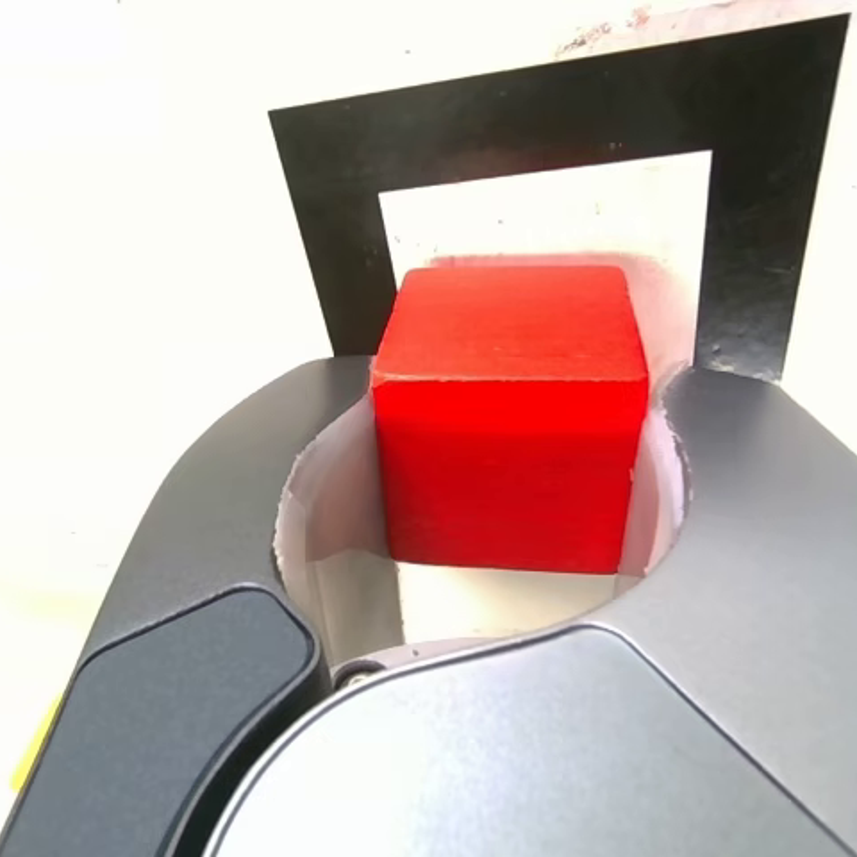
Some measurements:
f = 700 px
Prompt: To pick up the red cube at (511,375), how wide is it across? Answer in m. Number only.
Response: 0.039

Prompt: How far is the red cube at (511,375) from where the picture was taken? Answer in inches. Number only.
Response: 3.9

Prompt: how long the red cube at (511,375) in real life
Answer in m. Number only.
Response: 0.055

